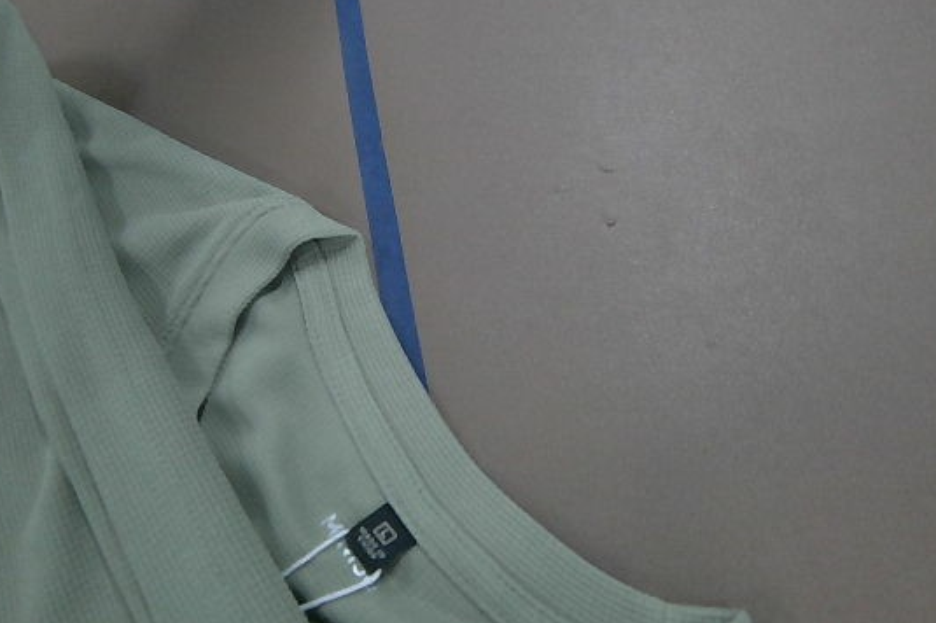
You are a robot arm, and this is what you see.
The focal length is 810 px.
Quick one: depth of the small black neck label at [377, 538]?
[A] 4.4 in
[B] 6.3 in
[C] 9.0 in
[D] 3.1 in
C
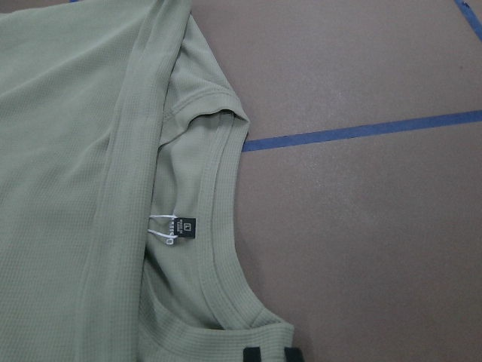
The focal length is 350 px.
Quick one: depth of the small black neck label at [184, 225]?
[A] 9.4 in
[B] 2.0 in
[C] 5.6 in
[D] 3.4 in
A
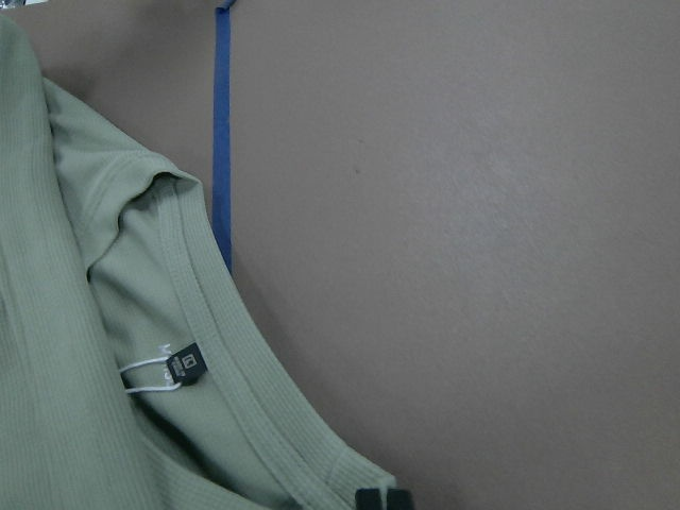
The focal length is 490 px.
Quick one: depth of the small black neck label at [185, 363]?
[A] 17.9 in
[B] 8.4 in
B
